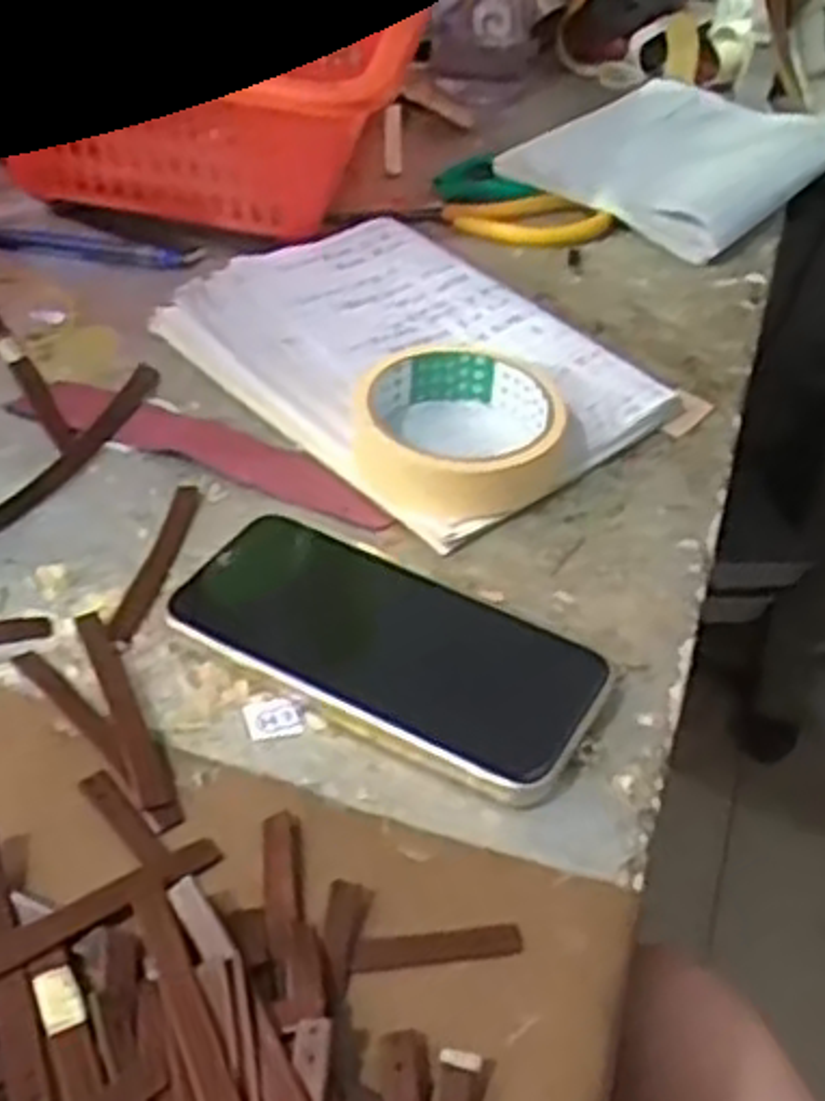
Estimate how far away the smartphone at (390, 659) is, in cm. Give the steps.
Edges: (196, 571), (582, 743)
Actual size parallel to the image plane ~ 15.5 cm
Apparent size = sqrt((582 - 196)**2 + (743 - 571)**2) = 423 px
Focal length ~ 1260 px
Distance = focal length * actual size / apparent size = 1260 * 15.5 / 423 = 46.2 cm
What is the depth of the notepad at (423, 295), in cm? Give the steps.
Edges: (151, 318), (675, 411)
Actual size parallel to the image plane ~ 25.8 cm
Apparent size = sqrt((675 - 151)**2 + (411 - 318)**2) = 532 px
Distance = focal length * actual size / apparent size = 1260 * 25.8 / 532 = 61.1 cm
